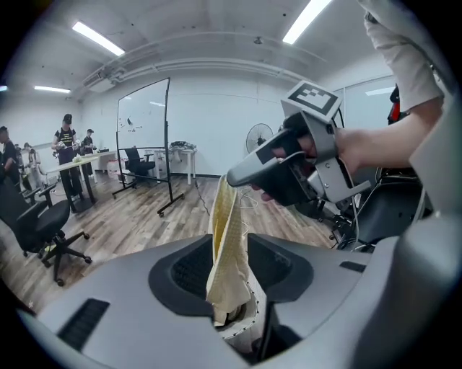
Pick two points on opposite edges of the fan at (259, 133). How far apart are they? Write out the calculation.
Actual span ≈ 65.6 cm
Edge pixels: (246, 143), (269, 126)
Span in pixels = √((269 − 246)² + (143 − 126)²) = 29 px
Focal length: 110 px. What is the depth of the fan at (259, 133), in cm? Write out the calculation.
Depth = focal length × actual span ÷ span in pixels = 110 × 65.6 ÷ 29 = 248.8 cm
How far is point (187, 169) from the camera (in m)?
2.77
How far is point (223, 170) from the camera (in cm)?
280.8
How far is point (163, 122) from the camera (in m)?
1.09
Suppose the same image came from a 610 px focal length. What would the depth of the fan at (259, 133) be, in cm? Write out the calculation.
Depth = focal length × actual span ÷ span in pixels = 610 × 65.6 ÷ 29 = 1379.9 cm
